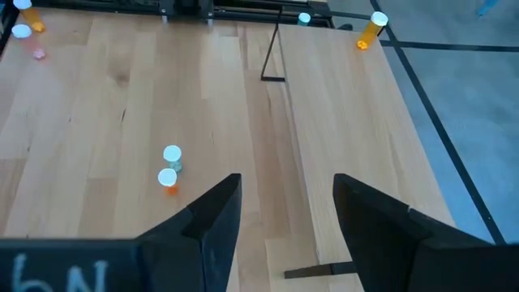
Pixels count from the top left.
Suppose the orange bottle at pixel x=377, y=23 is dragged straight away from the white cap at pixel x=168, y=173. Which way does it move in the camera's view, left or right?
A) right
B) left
A
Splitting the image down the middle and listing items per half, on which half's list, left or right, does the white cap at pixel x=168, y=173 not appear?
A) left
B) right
B
